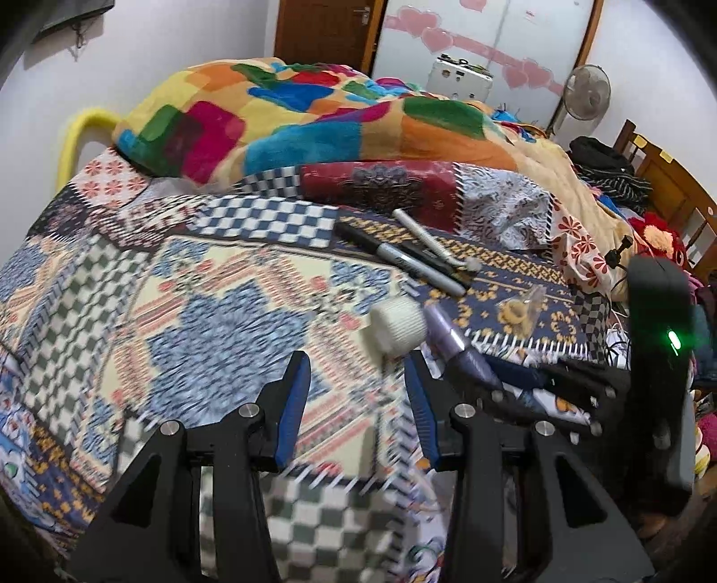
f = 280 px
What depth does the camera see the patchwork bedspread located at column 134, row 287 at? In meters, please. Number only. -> 0.192
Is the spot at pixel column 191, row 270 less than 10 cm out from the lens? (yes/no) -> no
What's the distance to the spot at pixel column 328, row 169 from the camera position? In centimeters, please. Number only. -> 34.0
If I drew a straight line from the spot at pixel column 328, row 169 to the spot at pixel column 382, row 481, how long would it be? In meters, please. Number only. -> 0.346
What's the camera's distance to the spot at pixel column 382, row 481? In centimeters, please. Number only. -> 13.9
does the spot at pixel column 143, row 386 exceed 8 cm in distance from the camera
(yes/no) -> yes
